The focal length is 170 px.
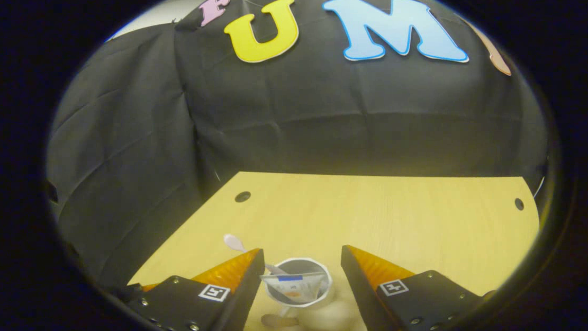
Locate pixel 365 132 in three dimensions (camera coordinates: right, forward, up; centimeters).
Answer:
(21.1, 46.2, 11.2)

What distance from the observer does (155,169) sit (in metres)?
0.607

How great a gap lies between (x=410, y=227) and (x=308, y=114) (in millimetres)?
454

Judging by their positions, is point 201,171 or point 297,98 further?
point 201,171

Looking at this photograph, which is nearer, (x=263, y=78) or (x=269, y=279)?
(x=269, y=279)

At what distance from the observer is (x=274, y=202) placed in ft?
1.468

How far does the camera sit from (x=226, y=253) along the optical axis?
306 millimetres

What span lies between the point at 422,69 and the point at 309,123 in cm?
40.4

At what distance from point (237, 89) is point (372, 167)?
1.927 ft

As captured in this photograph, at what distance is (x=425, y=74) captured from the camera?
0.282 m

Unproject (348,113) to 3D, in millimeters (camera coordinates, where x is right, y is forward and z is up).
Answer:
(158, 461, 175)

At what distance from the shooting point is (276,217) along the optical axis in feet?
1.271

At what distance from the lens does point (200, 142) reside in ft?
2.636

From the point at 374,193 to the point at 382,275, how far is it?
337 millimetres

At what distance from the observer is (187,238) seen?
370mm

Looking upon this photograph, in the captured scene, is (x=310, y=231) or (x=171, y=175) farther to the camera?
(x=171, y=175)

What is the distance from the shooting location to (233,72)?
0.545 m
